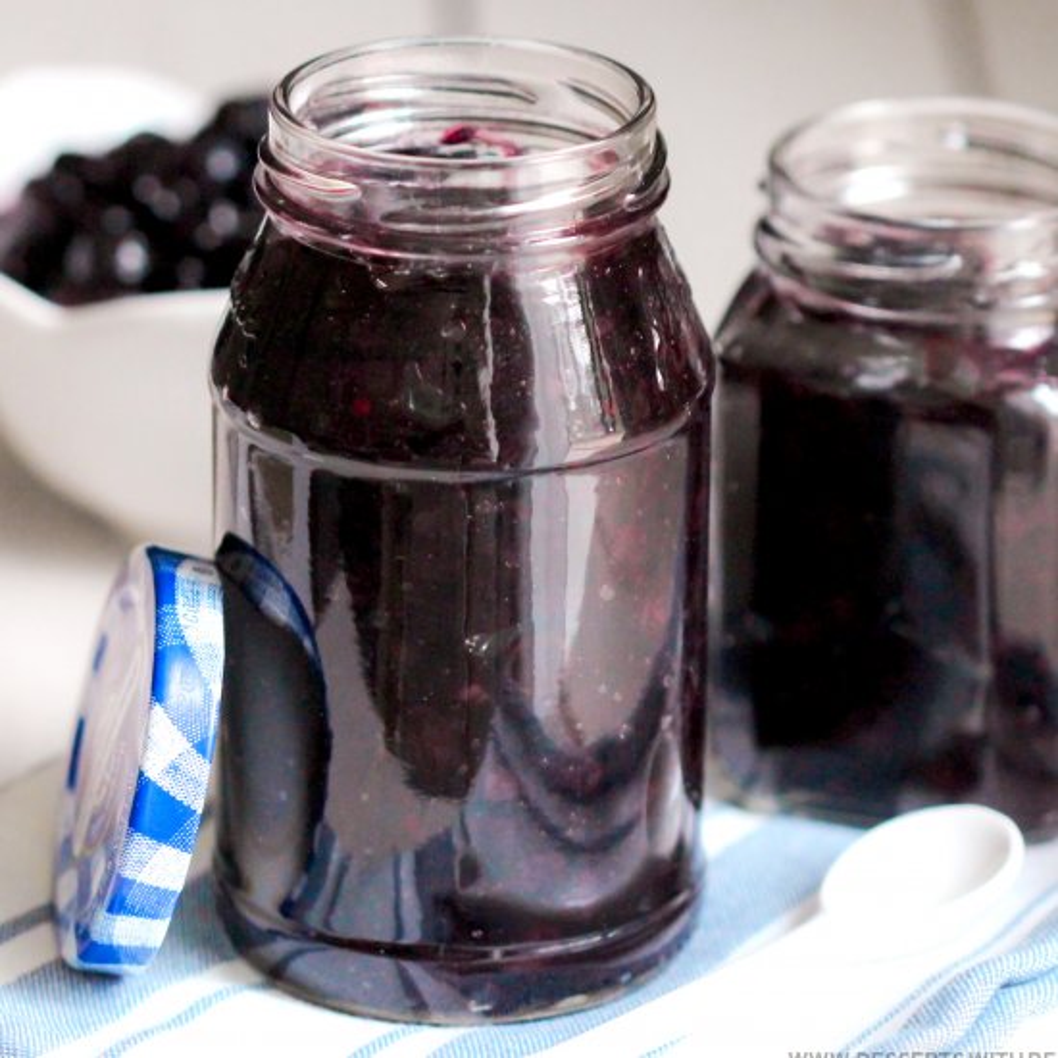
Using depth, how far is the glass jar at (x=458, y=541) from the jar lid at (x=139, y=762), in mm? No need to be exact.
Answer: 62 millimeters
The glass jar at (x=458, y=541) width, in mm? No need to be exact.
Answer: 74 millimeters
What does the jar lid measure lengthwise, in mm? No need to be exact.
Answer: 66 millimeters
